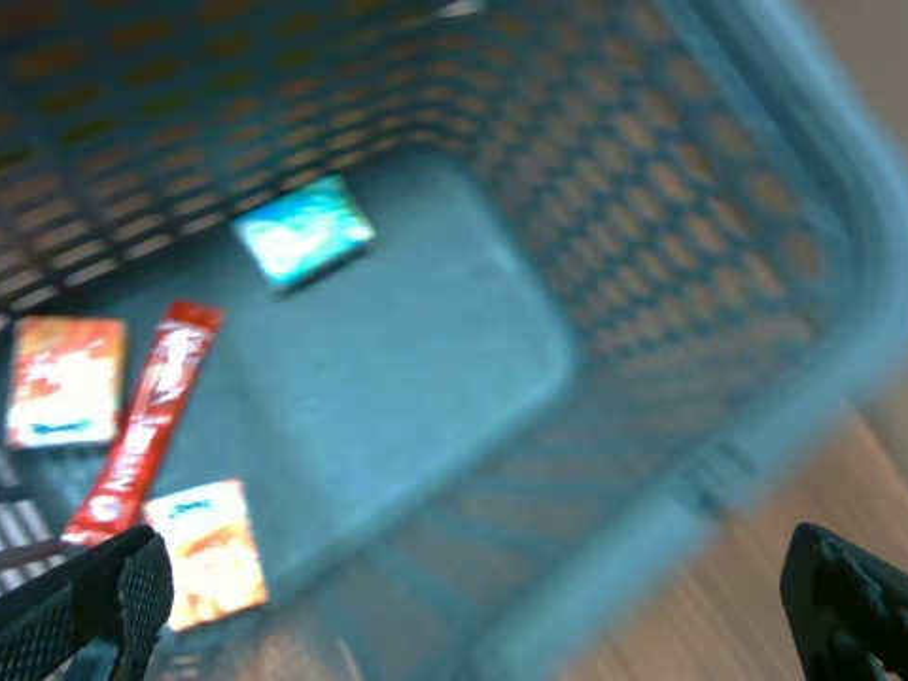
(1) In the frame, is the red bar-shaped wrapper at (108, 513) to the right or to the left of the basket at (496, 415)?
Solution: left
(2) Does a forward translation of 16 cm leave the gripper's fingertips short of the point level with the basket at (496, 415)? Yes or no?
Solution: yes
